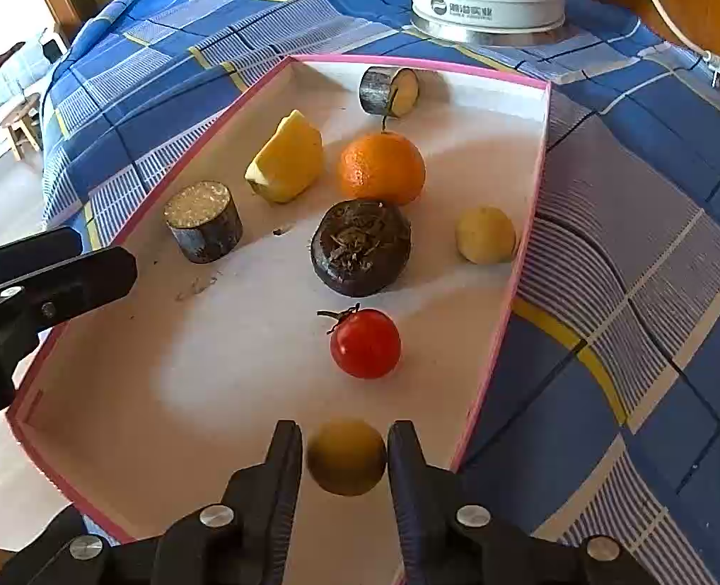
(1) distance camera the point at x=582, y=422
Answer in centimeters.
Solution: roughly 13.6 cm
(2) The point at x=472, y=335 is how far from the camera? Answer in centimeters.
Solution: roughly 17.1 cm
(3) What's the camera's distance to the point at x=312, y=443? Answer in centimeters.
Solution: roughly 11.5 cm
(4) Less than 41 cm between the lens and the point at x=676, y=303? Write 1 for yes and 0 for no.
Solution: 1
